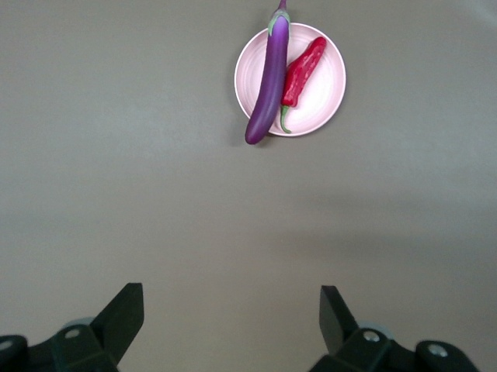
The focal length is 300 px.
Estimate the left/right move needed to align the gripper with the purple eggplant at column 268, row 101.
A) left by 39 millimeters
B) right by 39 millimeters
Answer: B) right by 39 millimeters
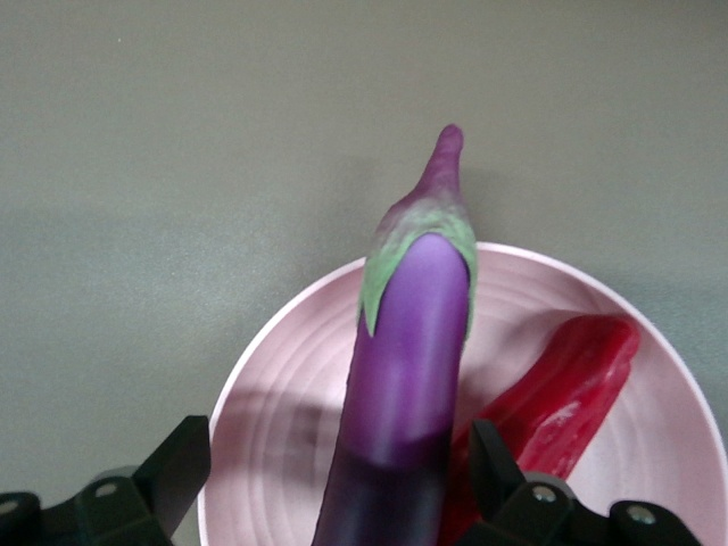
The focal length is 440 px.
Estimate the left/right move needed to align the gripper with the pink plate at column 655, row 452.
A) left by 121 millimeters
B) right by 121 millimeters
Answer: B) right by 121 millimeters
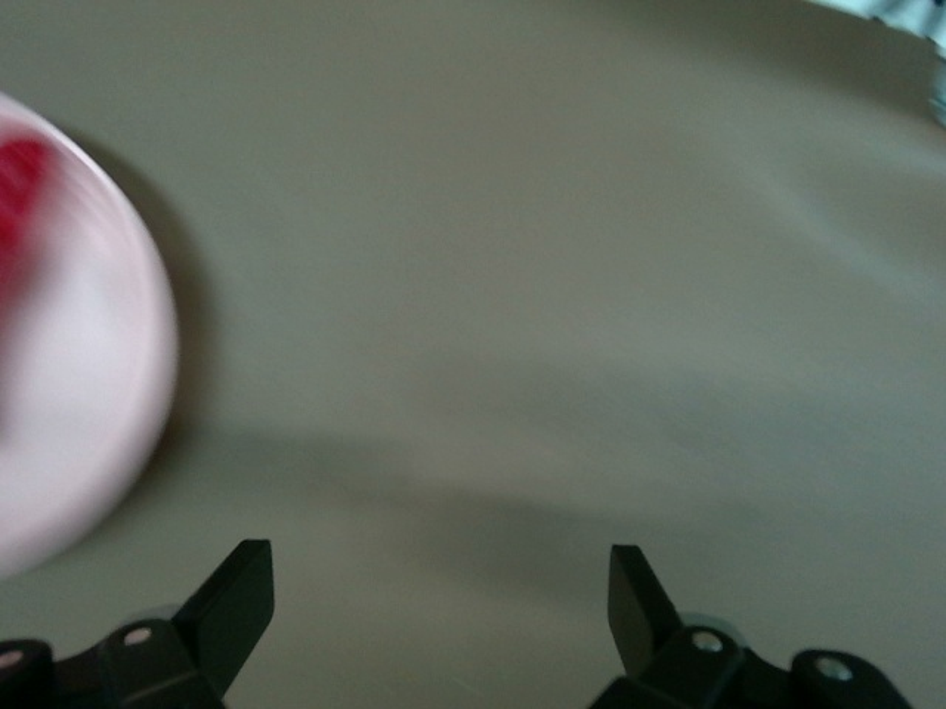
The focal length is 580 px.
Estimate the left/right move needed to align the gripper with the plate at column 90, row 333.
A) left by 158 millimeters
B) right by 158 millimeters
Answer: A) left by 158 millimeters
